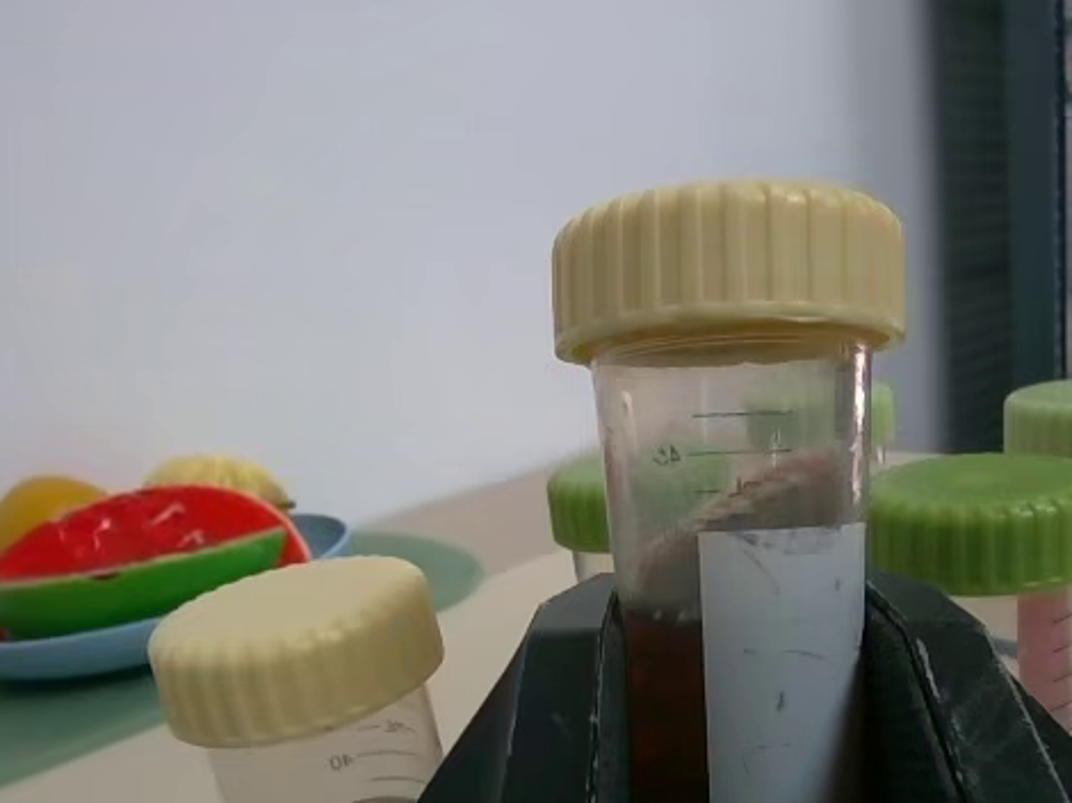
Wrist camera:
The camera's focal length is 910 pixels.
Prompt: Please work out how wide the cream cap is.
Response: 13 millimeters

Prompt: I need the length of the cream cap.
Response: 31 millimeters

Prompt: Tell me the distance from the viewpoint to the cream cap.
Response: 72 millimeters

